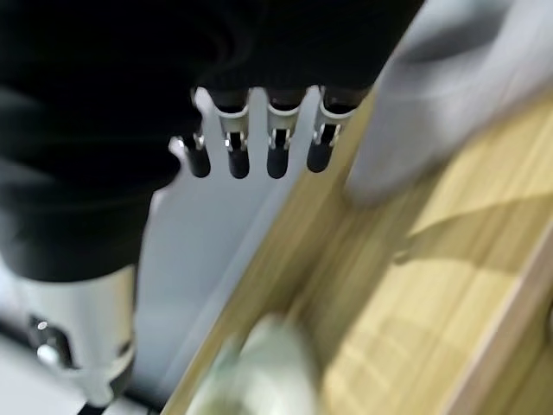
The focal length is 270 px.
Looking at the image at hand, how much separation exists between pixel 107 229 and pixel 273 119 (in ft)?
0.36

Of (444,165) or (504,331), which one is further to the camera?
(444,165)

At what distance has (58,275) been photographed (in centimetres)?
6.4

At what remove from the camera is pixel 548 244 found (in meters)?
0.12

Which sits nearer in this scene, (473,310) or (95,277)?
(95,277)

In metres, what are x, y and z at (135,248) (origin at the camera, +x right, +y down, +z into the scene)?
(-0.033, 0.007, 0.070)

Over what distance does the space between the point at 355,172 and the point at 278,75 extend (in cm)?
23.7

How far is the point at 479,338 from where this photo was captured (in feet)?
0.41

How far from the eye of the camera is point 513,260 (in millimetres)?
130

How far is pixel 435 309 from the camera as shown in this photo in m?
0.15

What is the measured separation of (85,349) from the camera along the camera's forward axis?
0.251ft

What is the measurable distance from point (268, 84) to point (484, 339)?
144 millimetres

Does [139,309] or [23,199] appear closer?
[23,199]

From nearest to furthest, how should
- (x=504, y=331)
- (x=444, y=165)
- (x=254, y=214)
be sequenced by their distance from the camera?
(x=504, y=331), (x=444, y=165), (x=254, y=214)

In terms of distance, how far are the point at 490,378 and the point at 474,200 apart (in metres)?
0.10

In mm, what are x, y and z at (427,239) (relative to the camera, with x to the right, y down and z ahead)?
(109, 13, 182)

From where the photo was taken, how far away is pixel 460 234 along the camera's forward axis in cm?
16.2

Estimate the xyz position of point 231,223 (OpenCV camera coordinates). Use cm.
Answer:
(-6.2, 0.5, 52.5)

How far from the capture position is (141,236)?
6.9 cm

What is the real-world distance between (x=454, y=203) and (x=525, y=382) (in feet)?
0.34

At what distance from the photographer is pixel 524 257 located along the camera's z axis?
0.13 meters

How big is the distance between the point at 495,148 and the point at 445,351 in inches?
5.17

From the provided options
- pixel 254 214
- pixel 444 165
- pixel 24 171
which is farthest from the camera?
pixel 254 214
